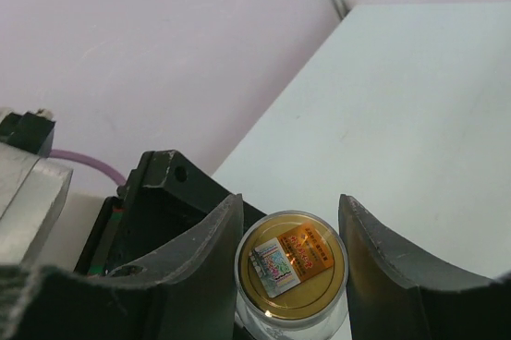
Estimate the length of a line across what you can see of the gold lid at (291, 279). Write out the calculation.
Real size ≈ 3.7 cm
Edges: (291, 212), (291, 319)
Apparent size = 319 - 212 = 107 px
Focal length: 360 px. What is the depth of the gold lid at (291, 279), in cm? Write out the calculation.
Distance from the camera = focal length × real size / apparent size = 360 × 3.7 / 107 = 12.4 cm
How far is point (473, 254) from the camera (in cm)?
44.8
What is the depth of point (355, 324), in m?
0.115
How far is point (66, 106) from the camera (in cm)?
62.5
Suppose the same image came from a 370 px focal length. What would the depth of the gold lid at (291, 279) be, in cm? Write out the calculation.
Distance from the camera = focal length × real size / apparent size = 370 × 3.7 / 107 = 12.8 cm
